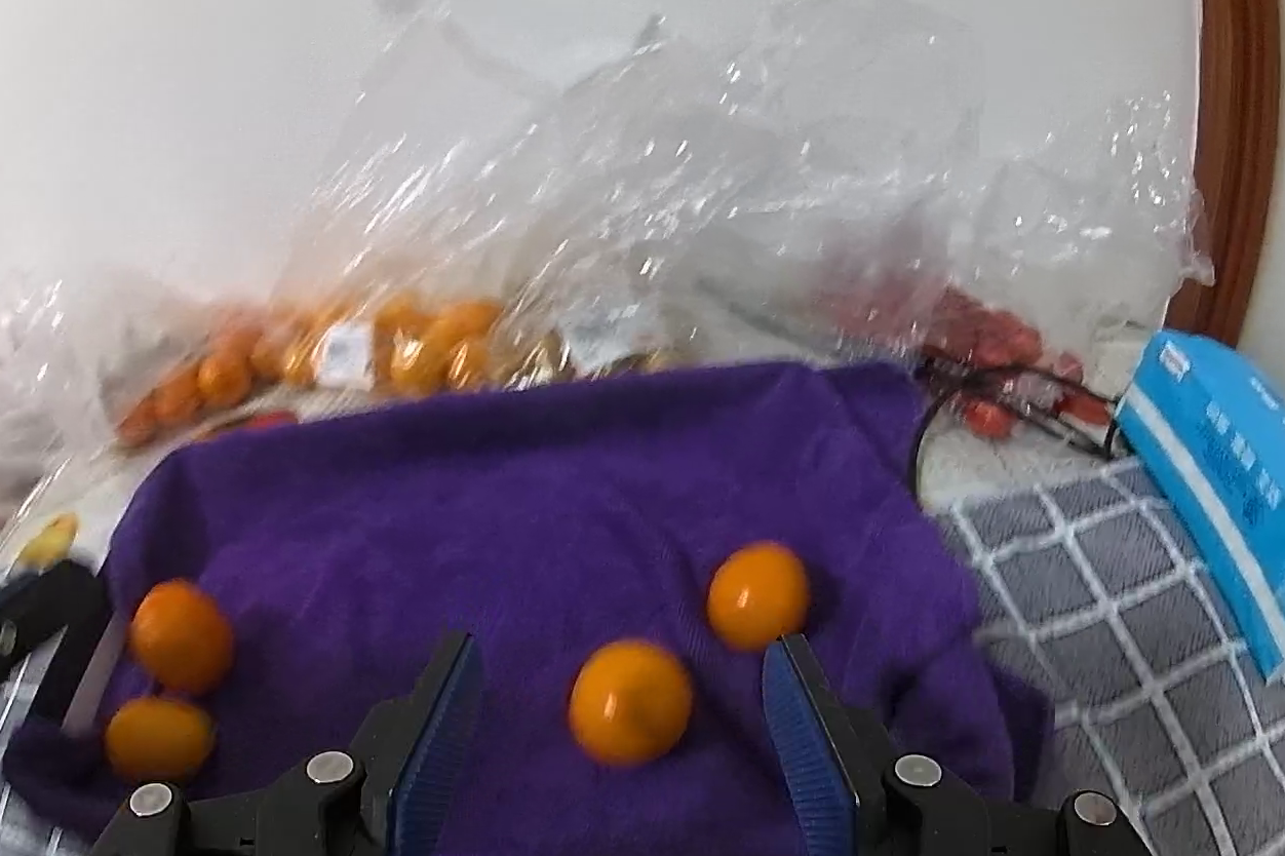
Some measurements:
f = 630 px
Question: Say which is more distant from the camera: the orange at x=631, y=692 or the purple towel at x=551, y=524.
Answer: The purple towel.

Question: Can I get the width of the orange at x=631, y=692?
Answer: 3.2 centimeters.

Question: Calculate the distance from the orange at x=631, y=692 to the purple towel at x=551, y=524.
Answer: 10.3 centimeters.

